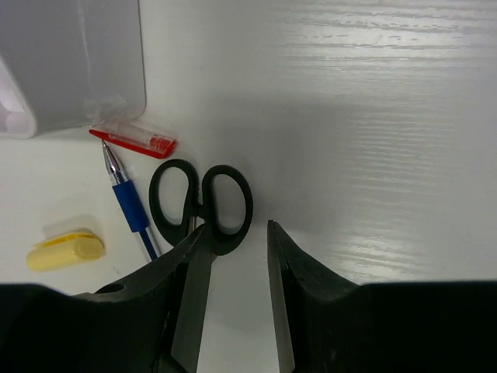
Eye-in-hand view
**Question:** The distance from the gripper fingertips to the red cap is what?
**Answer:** 7.4 cm

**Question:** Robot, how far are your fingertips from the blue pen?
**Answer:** 6.8 cm

